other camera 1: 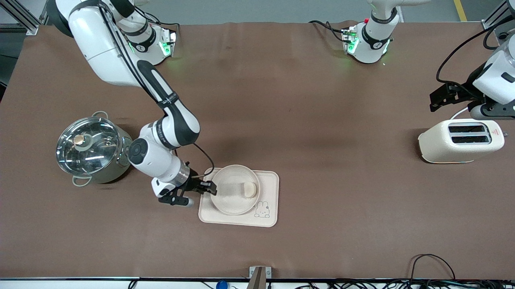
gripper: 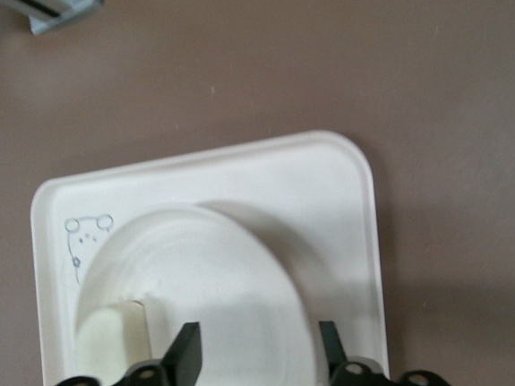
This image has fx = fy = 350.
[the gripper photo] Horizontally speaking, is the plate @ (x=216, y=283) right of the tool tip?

no

